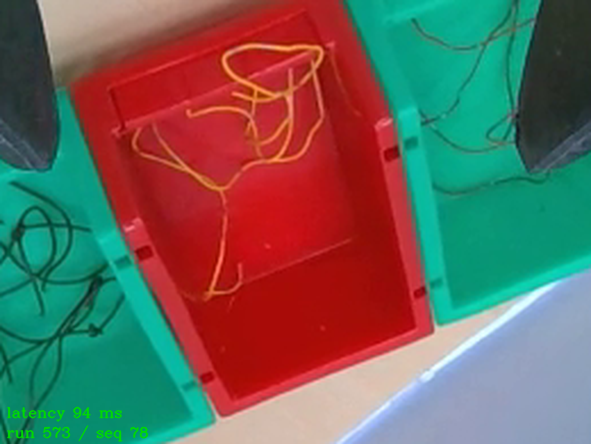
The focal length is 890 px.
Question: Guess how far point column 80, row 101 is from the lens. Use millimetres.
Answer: 367 millimeters

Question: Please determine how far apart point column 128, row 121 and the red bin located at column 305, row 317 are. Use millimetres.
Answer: 158 millimeters

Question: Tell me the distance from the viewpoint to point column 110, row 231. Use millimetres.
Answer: 357 millimeters

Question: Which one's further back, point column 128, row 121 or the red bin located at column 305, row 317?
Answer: the red bin located at column 305, row 317

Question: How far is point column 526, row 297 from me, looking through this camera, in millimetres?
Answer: 601 millimeters

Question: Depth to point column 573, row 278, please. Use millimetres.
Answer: 596 millimeters

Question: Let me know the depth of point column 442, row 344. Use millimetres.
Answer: 601 millimeters

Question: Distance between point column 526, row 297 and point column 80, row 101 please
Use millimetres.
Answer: 352 millimeters

